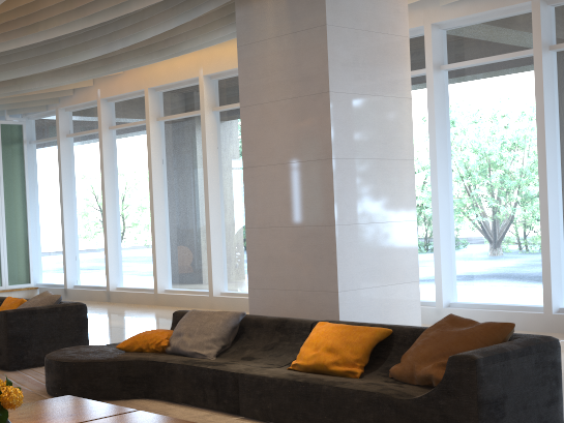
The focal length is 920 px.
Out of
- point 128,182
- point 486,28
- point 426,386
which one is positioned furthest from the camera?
point 128,182

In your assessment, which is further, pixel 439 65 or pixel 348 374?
pixel 439 65

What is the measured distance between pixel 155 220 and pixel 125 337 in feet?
13.6

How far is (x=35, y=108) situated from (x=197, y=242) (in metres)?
4.89

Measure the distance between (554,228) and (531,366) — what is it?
495cm

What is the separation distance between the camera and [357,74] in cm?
891

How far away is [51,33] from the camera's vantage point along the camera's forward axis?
10381 millimetres

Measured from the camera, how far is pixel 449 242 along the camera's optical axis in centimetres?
1088

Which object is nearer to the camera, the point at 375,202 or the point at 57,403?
the point at 57,403

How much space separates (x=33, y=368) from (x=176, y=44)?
485 cm

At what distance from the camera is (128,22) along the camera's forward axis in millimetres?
10706

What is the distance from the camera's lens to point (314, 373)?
6074 millimetres

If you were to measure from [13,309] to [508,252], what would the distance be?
5.40m

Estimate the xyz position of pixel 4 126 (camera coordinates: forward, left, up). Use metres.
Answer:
(17.19, 5.25, 1.61)

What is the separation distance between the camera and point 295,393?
575cm

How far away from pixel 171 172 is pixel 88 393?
805cm

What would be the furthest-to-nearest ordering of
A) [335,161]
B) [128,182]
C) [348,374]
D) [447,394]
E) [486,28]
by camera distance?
[128,182] > [486,28] > [335,161] > [348,374] > [447,394]

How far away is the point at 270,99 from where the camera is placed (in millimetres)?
9182

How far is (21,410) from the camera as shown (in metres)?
5.62

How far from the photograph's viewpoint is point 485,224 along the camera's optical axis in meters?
10.6

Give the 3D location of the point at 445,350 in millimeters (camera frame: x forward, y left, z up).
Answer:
(5510, -973, -828)

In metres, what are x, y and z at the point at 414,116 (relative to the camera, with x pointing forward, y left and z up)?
(11.24, -1.60, 1.15)
